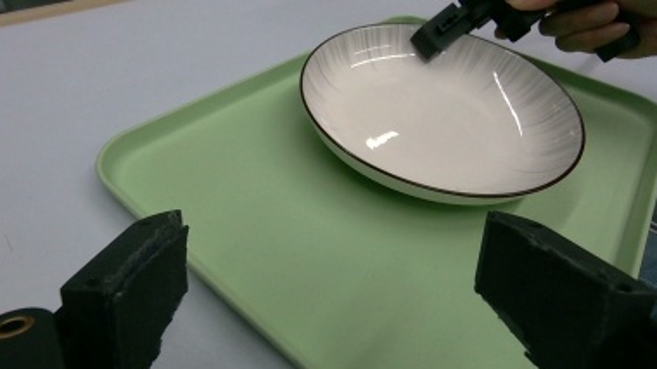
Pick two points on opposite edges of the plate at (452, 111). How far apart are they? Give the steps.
Real size ≈ 18.6 cm
Opposite edges: (302, 91), (582, 141)
Size in the image = √((582 - 302)² + (141 - 91)²) = 284 px
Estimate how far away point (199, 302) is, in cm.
18.2
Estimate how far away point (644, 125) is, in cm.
31.6
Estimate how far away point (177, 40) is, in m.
0.354
